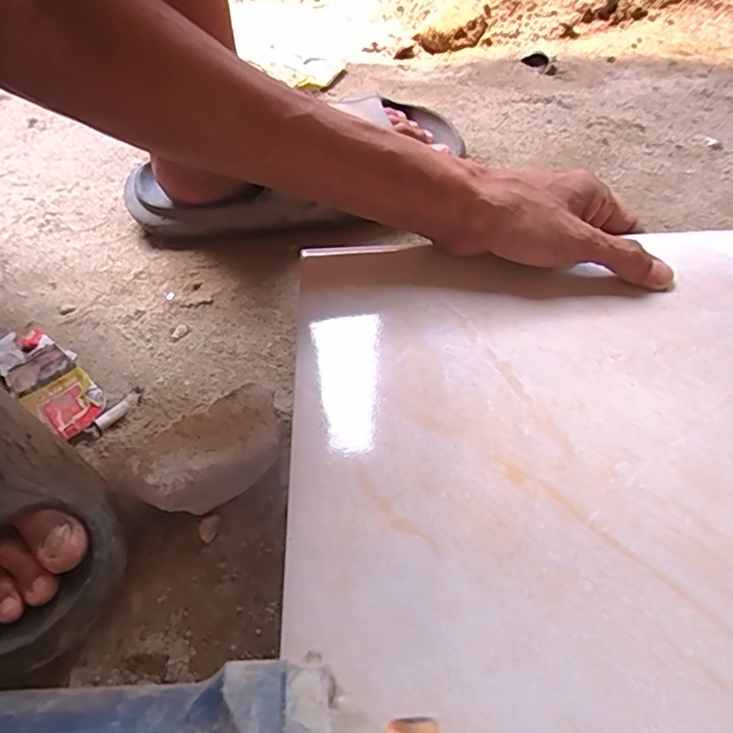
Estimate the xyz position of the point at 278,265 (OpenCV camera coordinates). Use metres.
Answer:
(-0.077, -0.090, 0.499)

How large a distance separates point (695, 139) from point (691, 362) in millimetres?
391

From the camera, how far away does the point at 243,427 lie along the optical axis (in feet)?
1.192

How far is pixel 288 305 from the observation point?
0.467 m

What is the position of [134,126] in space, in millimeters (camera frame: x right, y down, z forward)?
(-132, -137, 322)

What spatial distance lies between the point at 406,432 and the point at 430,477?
0.029 metres

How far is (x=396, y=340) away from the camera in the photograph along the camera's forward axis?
13.34 inches

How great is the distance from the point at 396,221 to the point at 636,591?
0.246 meters

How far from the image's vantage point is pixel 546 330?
1.124ft

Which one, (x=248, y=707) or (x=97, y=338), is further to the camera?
(x=97, y=338)

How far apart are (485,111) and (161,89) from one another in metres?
0.420

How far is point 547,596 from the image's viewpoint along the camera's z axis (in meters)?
0.251

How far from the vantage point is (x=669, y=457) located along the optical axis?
0.289 m

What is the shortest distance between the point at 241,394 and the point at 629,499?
244 mm

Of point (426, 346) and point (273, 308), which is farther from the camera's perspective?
point (273, 308)

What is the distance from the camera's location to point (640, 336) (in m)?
0.338

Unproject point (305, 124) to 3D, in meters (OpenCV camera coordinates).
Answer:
(-0.035, -0.140, 0.328)

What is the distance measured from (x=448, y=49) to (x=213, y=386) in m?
0.565

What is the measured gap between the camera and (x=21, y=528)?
0.321 m

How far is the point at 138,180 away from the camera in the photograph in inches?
20.16

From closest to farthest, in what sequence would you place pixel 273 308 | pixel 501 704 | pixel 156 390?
pixel 501 704, pixel 156 390, pixel 273 308

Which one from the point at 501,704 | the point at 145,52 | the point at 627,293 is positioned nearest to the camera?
the point at 501,704

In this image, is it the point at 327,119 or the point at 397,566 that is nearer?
the point at 397,566
